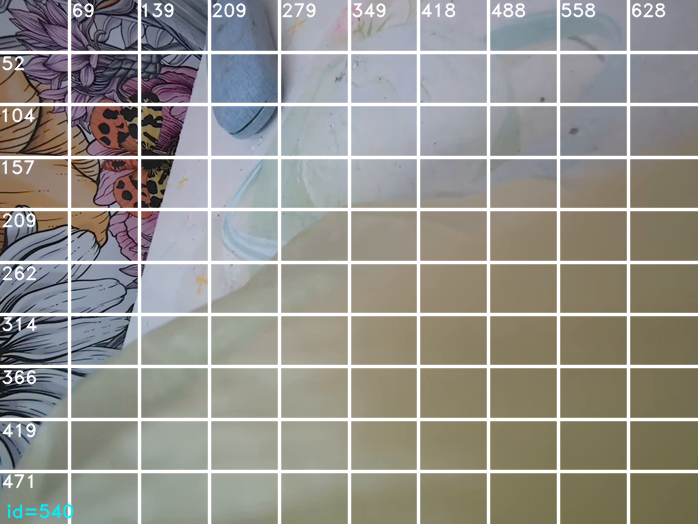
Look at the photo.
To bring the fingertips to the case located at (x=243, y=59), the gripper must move 9 cm left, 10 cm up and 22 cm forward.
